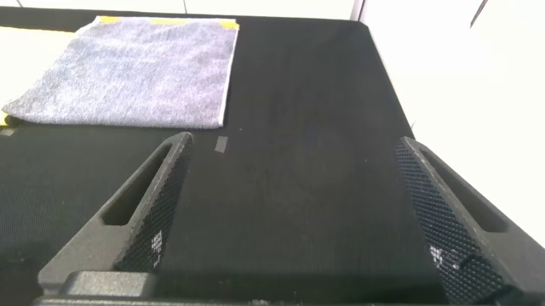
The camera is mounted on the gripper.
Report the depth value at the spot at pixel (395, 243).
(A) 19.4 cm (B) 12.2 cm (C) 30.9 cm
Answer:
C
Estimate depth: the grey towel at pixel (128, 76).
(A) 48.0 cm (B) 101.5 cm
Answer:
A
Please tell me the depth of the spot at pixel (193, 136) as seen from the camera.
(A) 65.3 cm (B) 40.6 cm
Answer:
B
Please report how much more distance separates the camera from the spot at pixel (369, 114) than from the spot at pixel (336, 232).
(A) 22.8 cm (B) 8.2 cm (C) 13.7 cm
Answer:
C
